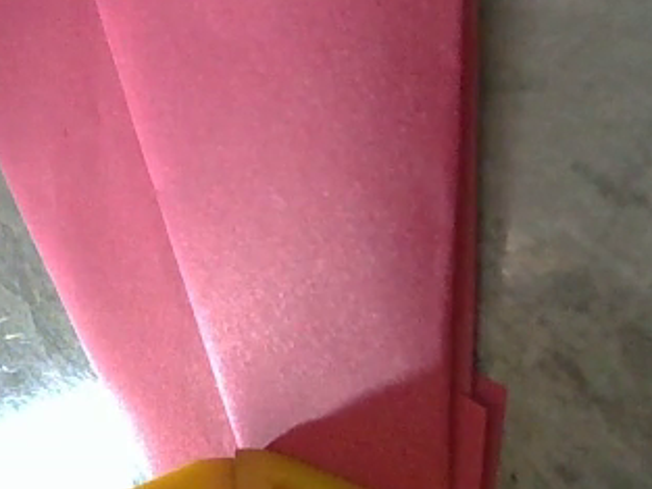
From the camera, how far is the point at (130,119)? Report lengths in cm. Reply in plain English.
About 9.2 cm.
Would you say the point at (36,467) lies more than 30 cm from where the camera is?
No
Give me the range from the camera to the point at (550,333). Report lengths in cm. Reply in plain English.
It's 6.4 cm away.
Which is at less depth: the point at (488,467) or the point at (196,423)? Reply in plain English.
The point at (488,467) is in front.
I'm wondering how far the point at (550,333) is from the point at (407,277). Report lengths in cm. Reply in plain English.
Straight line: 1.2 cm.
Camera distance of the point at (209,15)? Report lengths in cm. Reply in plain English.
I'd estimate 7.6 cm.
How far from the camera would you say the point at (407,277) is? Report lengths in cm. Reply in plain English.
Close to 6.8 cm.
